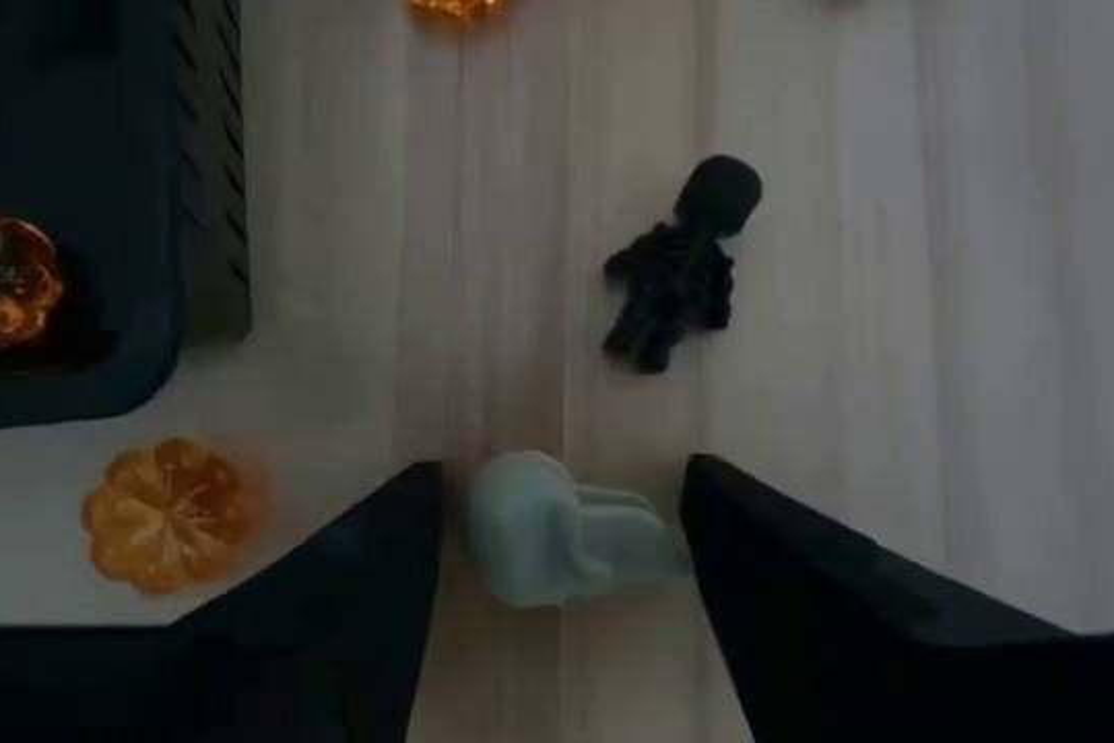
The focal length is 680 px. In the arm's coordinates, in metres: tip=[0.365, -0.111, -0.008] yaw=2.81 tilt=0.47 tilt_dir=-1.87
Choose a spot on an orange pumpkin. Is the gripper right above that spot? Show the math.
Orange pumpkin: at (170, 512)
Going straight down, the gripper lands at: (561, 490)
Offset right in the image ≈ -0.059 m
Offset up in the image ≈ -0.002 m
Image right, in the arm's axes = (cos(yaw), sin(yaw)) = (cos(2.81), sin(2.81)) = (-0.946, 0.326)
Image up, in the arm's axes = (-sin(yaw), cos(yaw)) = (-0.326, -0.946)
Move = offset right × image right + offset up × image up = -0.059 × (-0.946, 0.326) + (-0.002) × (-0.326, -0.946) = (0.056, -0.017) m
New position = tip + move = (0.365, -0.111) + (0.056, -0.017) = (0.421, -0.128) m
Length of the move = √(0.056² + (-0.017)²) = 0.059 m
Lined up (within 0.02 m)? 0.059 ≥ 0.02, so no
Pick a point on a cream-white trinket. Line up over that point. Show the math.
Cream-white trinket: at (558, 531)
Going straight down, the gripper lands at: (561, 490)
Offset right in the image ≈ -0.003 m
Offset up in the image ≈ -0.004 m
Image right, in the arm's axes = (cos(yaw), sin(yaw)) = (cos(2.81), sin(2.81)) = (-0.946, 0.326)
Image up, in the arm's axes = (-sin(yaw), cos(yaw)) = (-0.326, -0.946)
Move = offset right × image right + offset up × image up = -0.003 × (-0.946, 0.326) + (-0.004) × (-0.326, -0.946) = (0.004, 0.003) m
New position = tip + move = (0.365, -0.111) + (0.004, 0.003) = (0.369, -0.108) m
Length of the move = √(0.004² + 0.003²) = 0.005 m
Lined up before the move (within 0.02 m)? 0.005 < 0.02, so yes
